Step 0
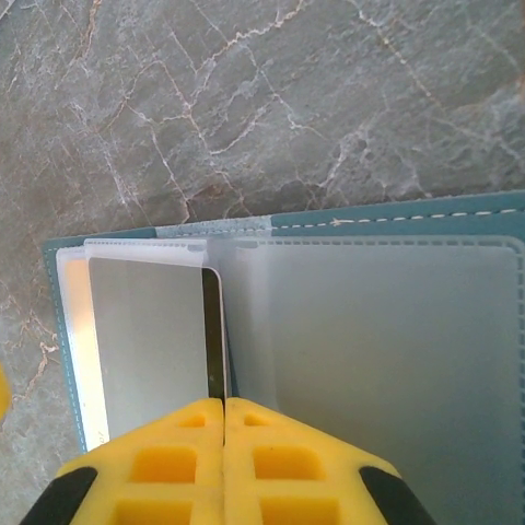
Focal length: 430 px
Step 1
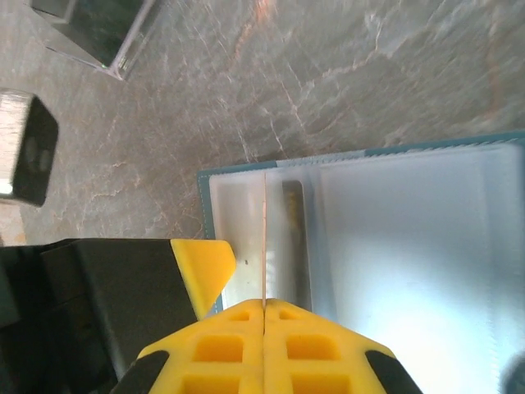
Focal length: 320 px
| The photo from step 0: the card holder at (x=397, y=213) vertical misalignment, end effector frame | up by 1.8 inches |
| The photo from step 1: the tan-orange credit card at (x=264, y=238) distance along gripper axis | 2.1 inches |
